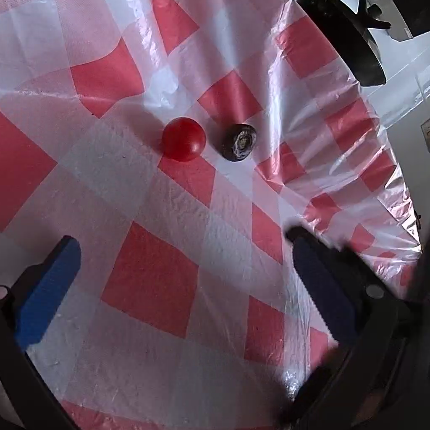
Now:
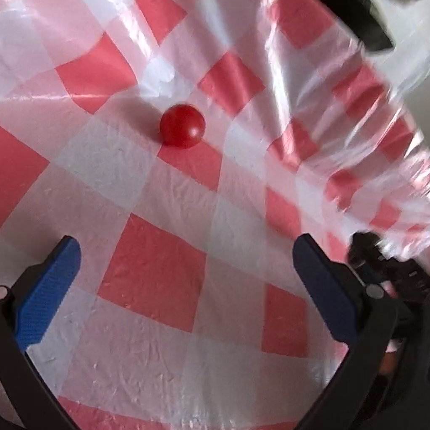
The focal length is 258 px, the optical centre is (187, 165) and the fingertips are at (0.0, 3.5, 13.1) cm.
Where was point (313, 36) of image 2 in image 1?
[315, 67]
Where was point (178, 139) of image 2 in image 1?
[180, 151]
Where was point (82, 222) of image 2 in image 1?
[86, 226]
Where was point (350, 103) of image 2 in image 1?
[340, 133]
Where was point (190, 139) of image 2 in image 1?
[191, 153]
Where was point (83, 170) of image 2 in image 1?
[88, 174]
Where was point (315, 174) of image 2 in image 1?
[297, 196]
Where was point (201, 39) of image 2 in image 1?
[208, 55]
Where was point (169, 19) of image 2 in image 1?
[180, 31]
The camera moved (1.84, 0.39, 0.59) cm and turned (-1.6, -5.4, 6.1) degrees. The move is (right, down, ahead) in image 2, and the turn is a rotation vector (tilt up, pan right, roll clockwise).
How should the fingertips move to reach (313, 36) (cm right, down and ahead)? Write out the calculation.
In image 1: (315, 67)
Lens distortion: too large to triangulate
Depth by eye ≈ 21.7 cm
Right of the camera ≈ 12.8 cm
Down from the camera ≈ -13.1 cm
Offset = (right, down, depth) − fingertips = (12.8, -13.1, 21.7) − (0.0, 3.5, 13.1) = (12.8, -16.6, 8.6) cm
Between the fingers? no
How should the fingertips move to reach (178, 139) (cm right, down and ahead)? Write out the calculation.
In image 1: (180, 151)
Lens distortion: small
Corrected for the turn = (180, 151) rotated by (1.6, 5.4, -6.1) degrees = (202, 143)
Parallax in x = 202 − 178 = 24 px
Pixels from centre = 202 − 187 = 15 px
Depth = (focal length × move right − pixels from centre × move ahead) / parallax = (258 × 1.84 − 15 × 0.59) / 24 = (474.72 − 8.85) / 24 = 465.87 / 24 = 19.4 cm
Right of the camera = (x − centre x) × depth / focal length = (178 − 187) × 19.4 / 258 = -0.7 cm
Down from the camera = (y − centre y) × depth / focal length = (139 − 165) × 19.4 / 258 = -2.0 cm
Offset = (right, down, depth) − fingertips = (-0.7, -2.0, 19.4) − (0.0, 3.5, 13.1) = (-0.7, -5.5, 6.3) cm
Between the fingers? no
